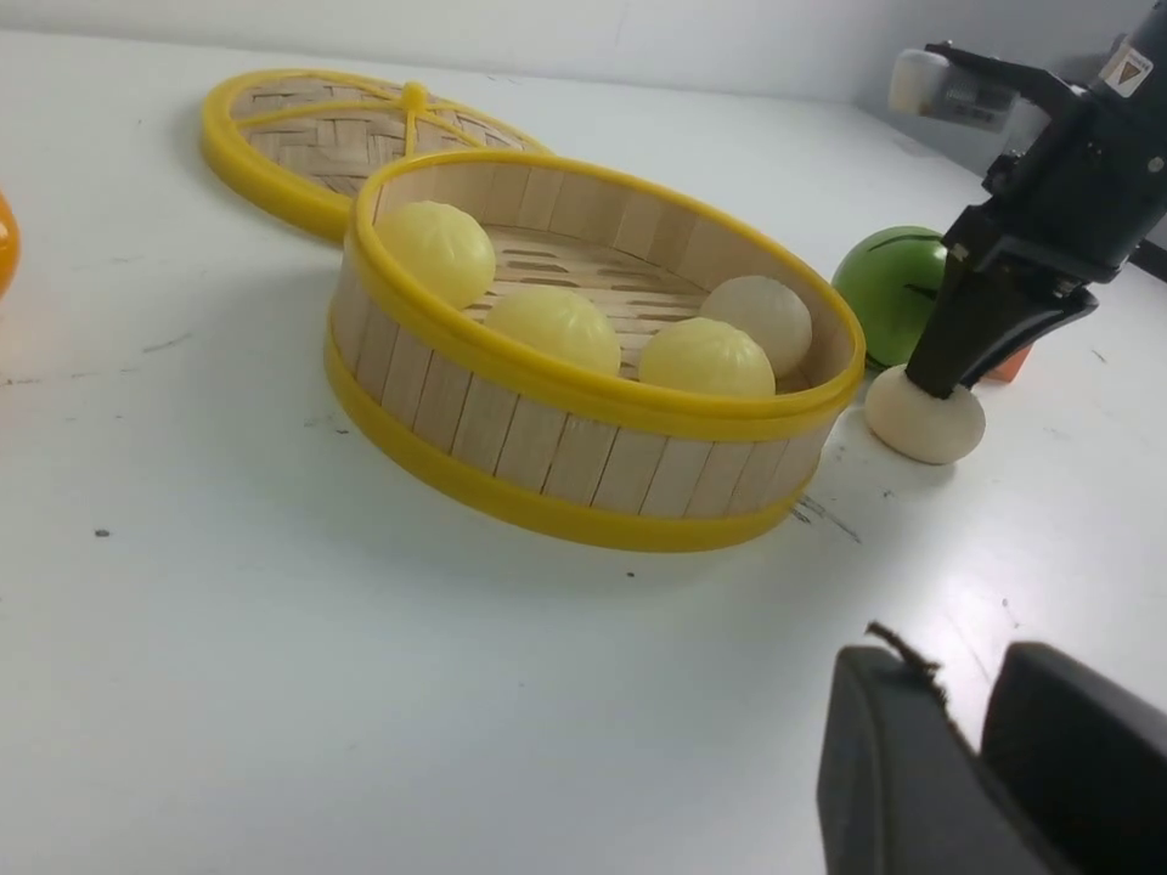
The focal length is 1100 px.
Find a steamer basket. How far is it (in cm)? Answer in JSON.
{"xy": [607, 459], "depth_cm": 38.6}
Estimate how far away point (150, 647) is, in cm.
30.9
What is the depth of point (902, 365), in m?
0.532
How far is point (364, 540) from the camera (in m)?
0.371
